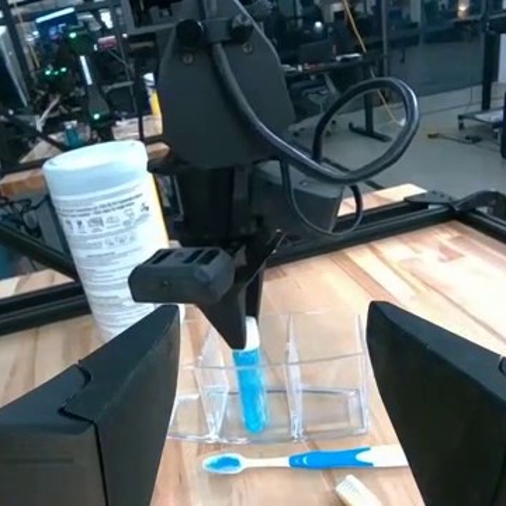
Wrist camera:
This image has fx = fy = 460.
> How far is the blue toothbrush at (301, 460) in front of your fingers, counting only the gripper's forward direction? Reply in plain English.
165 millimetres ahead.
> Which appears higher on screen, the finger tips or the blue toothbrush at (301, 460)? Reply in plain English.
The finger tips are higher in the picture.
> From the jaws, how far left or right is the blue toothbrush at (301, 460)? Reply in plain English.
35 millimetres right, roughly.
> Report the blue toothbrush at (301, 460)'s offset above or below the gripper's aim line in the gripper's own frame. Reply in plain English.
Moving 210 millimetres down aligns it.
